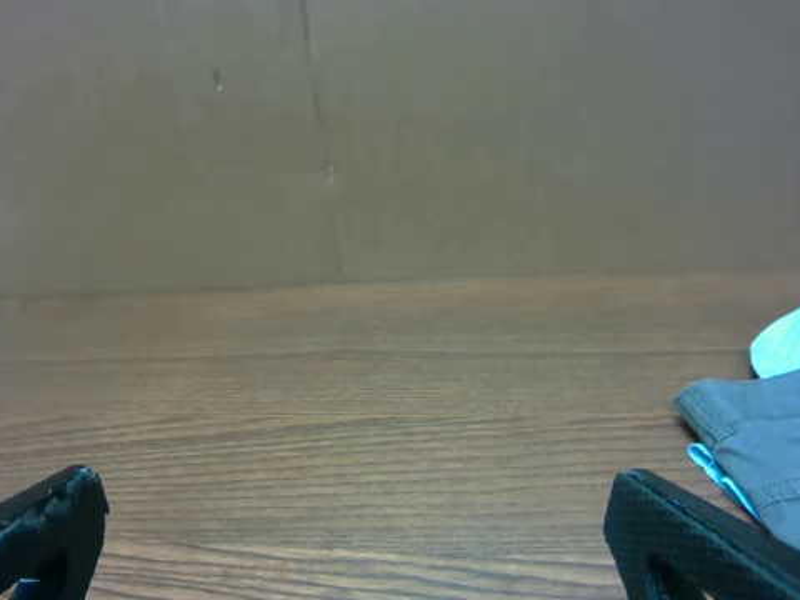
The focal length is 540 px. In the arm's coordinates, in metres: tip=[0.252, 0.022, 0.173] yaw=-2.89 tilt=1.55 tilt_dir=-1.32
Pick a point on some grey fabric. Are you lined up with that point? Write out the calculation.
Grey fabric: pixel (795, 427)
Spot straight below the gripper: below the image
Gap right in the image ≈ 0.249 m
Gap up in the image ≈ 0.187 m
Image right, in the arm's axes = (cos(yaw), sin(yaw)) = (cos(-2.89), sin(-2.89)) = (-0.969, -0.249)
Image up, in the arm's axes = (-sin(yaw), cos(yaw)) = (0.249, -0.969)
Move = gap right × image right + gap up × image up = 0.249 × (-0.969, -0.249) + 0.187 × (0.249, -0.969) = (-0.195, -0.243) m
New position = tip + move = (0.252, 0.022) + (-0.195, -0.243) = (0.057, -0.221) m
Length of the move = √((-0.195)² + (-0.243)²) = 0.312 m
Lined up (within 0.02 m)? 0.312 ≥ 0.02, so no
